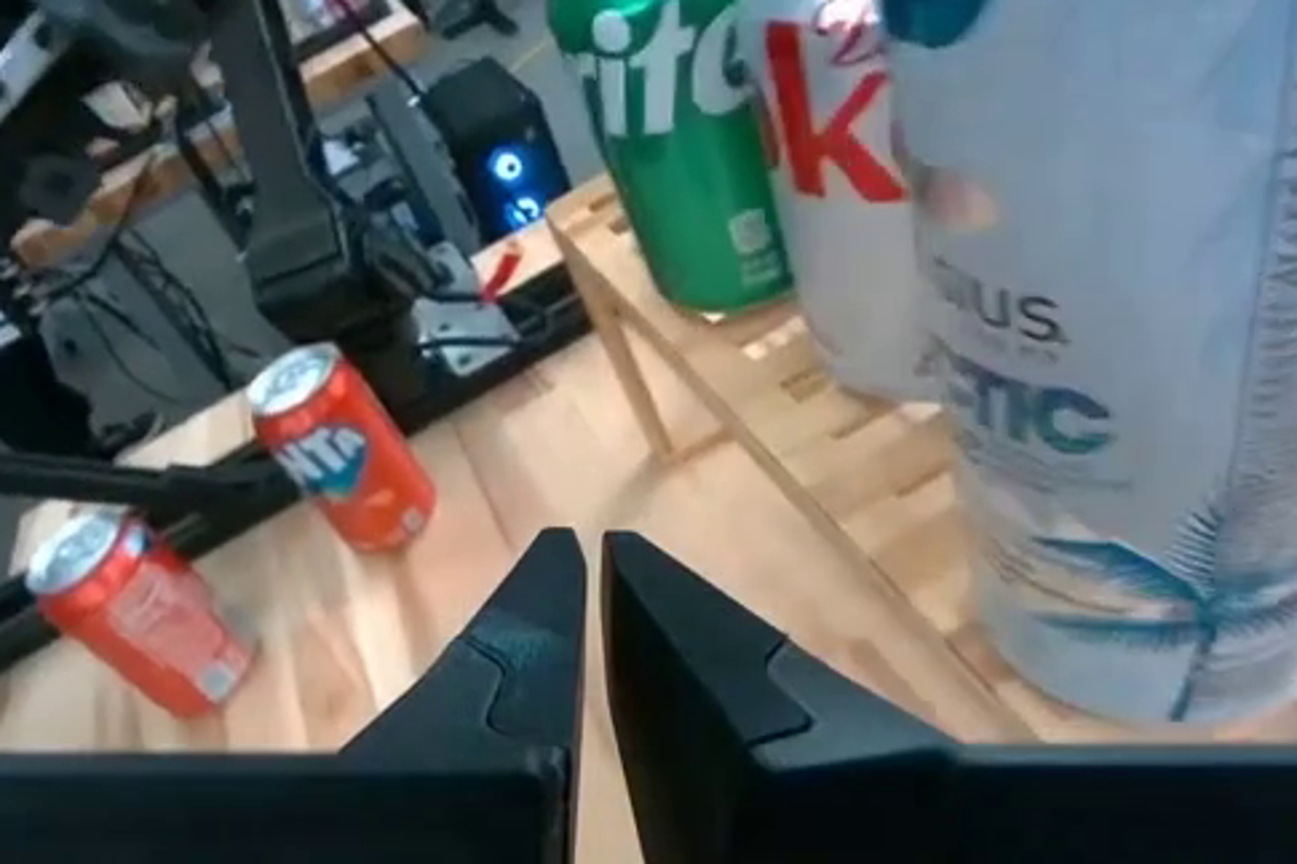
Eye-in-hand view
Query: I'm curious, is the orange can at 330,434 narrower than 100 millimetres?
Result: Yes.
Query: the spot where the orange can at 330,434 is: what camera-relative move (left/right, up/down, forward/back) gets the green Sprite can at 640,4 there?
Result: Left 133 millimetres, then down 112 millimetres, then forward 246 millimetres.
